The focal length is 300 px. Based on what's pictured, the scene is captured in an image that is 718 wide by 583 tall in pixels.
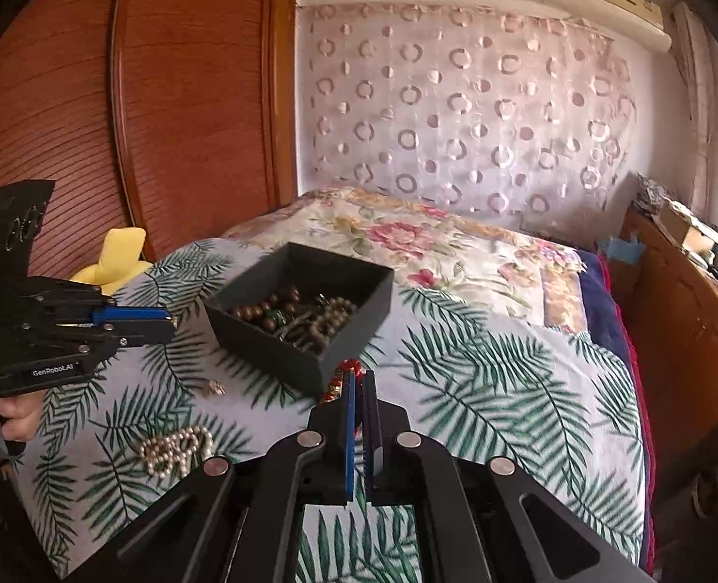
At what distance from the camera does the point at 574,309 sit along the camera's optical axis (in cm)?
77.6

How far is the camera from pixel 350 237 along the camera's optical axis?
1.098 meters

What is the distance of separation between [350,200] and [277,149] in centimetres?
43.8

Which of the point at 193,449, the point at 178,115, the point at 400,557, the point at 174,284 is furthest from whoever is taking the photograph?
the point at 178,115

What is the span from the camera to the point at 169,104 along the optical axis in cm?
70.1

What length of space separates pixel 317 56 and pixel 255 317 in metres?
2.270

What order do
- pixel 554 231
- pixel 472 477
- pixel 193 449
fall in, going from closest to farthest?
pixel 472 477
pixel 193 449
pixel 554 231

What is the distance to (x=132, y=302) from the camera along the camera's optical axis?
1.085 feet

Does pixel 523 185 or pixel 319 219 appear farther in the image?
pixel 523 185

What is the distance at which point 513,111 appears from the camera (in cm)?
142.8

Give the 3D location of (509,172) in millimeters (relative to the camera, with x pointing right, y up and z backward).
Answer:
(979, 787, -1660)

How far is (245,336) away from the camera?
225 mm

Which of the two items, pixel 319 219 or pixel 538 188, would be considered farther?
pixel 538 188

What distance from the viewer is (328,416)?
92 mm

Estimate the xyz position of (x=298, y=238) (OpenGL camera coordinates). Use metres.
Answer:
(-0.216, 0.190, -1.038)

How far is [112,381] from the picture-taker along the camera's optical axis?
22.2cm

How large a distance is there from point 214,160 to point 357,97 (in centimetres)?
129.4

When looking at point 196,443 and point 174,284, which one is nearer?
point 196,443

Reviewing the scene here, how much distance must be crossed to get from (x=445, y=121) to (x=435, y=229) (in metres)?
0.988

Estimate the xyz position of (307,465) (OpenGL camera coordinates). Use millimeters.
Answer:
(-14, -48, -71)

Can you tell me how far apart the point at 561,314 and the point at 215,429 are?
91.4 cm

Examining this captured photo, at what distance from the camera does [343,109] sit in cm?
188.0

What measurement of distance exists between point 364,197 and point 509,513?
1463mm
